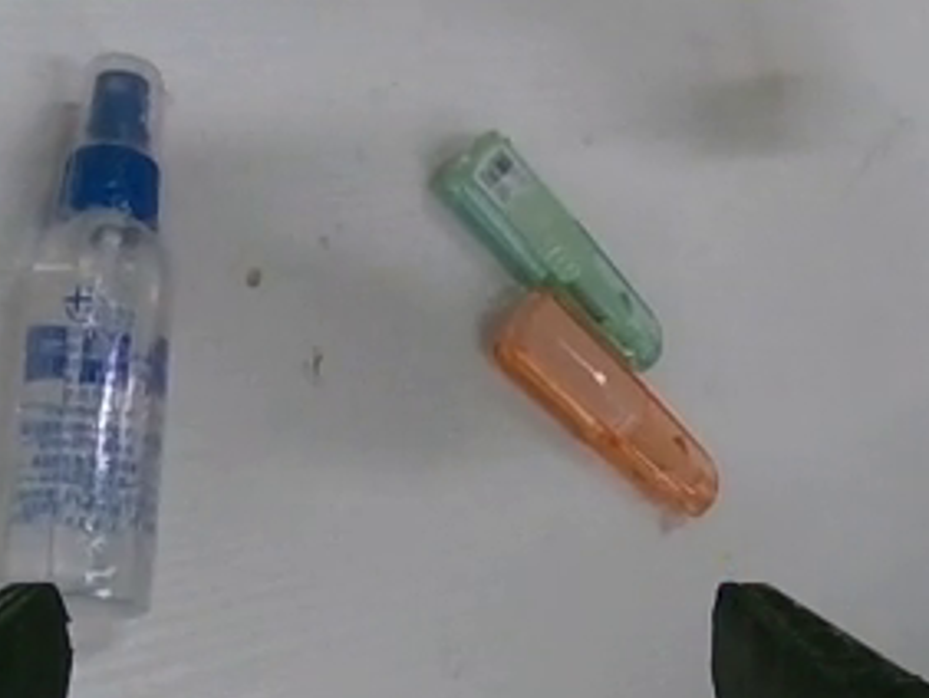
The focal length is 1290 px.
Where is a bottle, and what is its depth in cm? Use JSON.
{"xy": [87, 436], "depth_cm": 27.9}
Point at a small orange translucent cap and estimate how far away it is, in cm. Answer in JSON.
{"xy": [548, 353], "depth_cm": 36.5}
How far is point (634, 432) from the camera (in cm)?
37.6
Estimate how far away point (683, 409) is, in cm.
40.2
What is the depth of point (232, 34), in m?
0.35
